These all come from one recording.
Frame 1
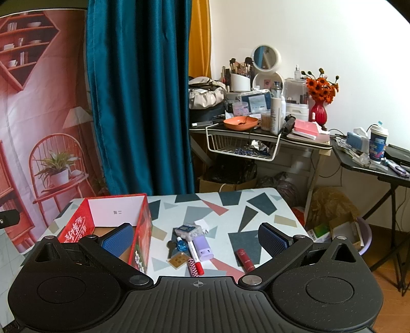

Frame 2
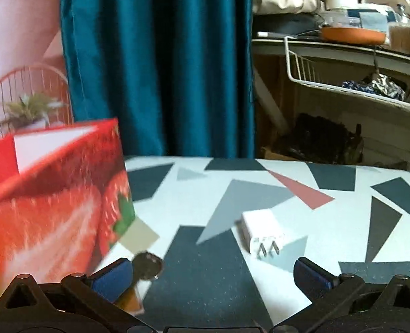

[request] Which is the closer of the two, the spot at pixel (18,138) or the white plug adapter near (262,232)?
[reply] the white plug adapter near (262,232)
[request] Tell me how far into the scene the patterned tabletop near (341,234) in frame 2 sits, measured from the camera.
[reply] 0.262 meters
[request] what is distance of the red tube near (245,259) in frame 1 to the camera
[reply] 0.481 meters
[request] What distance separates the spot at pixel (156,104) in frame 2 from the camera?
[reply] 0.523 meters
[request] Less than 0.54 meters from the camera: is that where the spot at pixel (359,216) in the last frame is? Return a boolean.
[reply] true
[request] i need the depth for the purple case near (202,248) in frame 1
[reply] 0.532 meters
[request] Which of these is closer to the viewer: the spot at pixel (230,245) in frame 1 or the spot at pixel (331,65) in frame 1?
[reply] the spot at pixel (230,245) in frame 1
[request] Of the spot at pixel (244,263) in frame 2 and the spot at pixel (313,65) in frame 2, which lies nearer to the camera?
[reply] the spot at pixel (244,263) in frame 2
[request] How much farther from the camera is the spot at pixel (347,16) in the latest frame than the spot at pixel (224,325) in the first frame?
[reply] 0.542 meters
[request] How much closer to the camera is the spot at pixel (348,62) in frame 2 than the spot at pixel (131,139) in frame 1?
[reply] 0.223 meters
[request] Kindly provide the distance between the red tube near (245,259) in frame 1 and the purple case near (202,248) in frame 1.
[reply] 0.129 meters
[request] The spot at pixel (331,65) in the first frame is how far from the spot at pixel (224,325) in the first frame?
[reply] 1.755 meters
